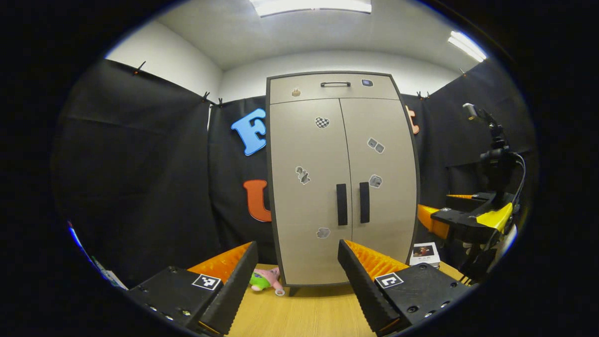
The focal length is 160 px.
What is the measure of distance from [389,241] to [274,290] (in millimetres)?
551

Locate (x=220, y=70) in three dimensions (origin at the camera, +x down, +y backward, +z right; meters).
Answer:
(-1.361, -1.406, -0.949)

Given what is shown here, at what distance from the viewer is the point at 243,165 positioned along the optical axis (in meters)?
0.941

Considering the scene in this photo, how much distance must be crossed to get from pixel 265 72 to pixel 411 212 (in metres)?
1.800

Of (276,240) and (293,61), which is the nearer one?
(276,240)

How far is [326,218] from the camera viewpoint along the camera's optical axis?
18.89 inches

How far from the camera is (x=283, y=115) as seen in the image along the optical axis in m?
0.509

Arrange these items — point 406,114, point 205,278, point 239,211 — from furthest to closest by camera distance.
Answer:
point 239,211, point 406,114, point 205,278

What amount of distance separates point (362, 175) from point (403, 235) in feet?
1.021

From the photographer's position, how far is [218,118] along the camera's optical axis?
965mm

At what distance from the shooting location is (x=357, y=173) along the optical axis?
1.593 ft

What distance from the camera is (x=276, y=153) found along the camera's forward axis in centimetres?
49.8

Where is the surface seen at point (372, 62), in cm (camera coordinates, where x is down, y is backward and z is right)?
(-134.9, -125.5, 80.1)

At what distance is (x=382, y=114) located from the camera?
49.8cm

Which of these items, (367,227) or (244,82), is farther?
(244,82)

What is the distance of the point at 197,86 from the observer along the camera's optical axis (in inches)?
44.17

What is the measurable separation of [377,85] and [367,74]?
2.78 inches
